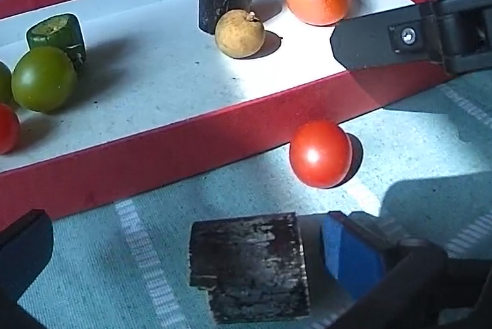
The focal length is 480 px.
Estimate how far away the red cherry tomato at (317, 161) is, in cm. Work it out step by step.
Real size ≈ 2.8 cm
Edge pixels: (301, 182), (343, 129)
Size in pixels = √((343 - 301)² + (182 - 129)²) = 68 px
Distance = focal length × real size / size in pixels = 480 × 2.8 / 68 = 19.8 cm
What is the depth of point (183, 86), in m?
0.260
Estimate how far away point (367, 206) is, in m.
0.179
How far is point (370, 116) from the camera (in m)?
0.224
